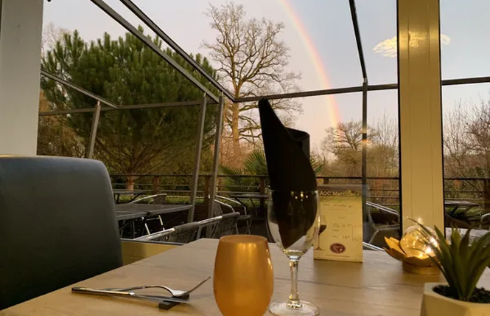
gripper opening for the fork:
23 millimeters
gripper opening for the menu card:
88 millimeters
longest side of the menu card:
157 millimeters
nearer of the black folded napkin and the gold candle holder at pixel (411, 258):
the black folded napkin
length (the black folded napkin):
216 millimeters
